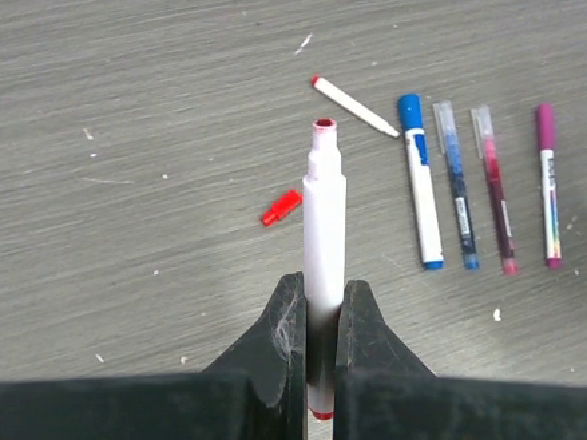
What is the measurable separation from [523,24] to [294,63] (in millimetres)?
214

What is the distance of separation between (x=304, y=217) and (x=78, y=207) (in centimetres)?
32.4

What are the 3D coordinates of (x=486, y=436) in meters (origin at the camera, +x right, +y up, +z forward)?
(0.012, -0.014, 0.032)

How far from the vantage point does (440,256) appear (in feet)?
1.28

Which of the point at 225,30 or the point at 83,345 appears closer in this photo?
the point at 83,345

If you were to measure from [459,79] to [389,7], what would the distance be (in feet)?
0.29

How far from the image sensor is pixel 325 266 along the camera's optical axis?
115mm

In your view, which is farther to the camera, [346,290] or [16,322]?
[16,322]

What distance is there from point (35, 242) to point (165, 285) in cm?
9.7

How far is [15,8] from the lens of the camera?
1.398 feet

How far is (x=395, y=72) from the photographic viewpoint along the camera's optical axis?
0.44m

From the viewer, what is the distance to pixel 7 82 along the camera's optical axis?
0.41 m

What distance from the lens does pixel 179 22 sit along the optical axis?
43.5cm

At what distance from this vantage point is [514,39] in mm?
457

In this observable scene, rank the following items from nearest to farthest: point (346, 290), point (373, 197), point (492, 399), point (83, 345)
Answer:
point (492, 399)
point (346, 290)
point (83, 345)
point (373, 197)

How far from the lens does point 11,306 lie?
37.3cm

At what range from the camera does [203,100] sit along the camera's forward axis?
0.42m

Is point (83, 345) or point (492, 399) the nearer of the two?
point (492, 399)

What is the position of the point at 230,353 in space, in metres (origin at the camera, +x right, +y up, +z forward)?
(-0.011, -0.023, 0.092)

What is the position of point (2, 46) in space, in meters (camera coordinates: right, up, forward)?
(-0.225, 0.135, 0.418)

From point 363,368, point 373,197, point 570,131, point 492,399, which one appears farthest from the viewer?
point 570,131

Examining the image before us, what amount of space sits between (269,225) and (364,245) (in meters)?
0.07
